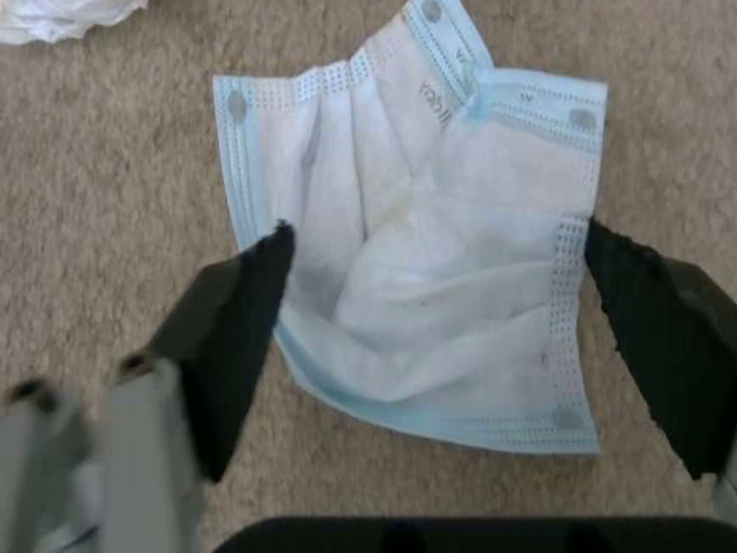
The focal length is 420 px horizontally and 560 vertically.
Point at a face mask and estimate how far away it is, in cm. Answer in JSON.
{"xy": [431, 173], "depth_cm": 12.6}
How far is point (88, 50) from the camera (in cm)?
16.3
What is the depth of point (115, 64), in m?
0.161
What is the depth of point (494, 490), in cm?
12.1
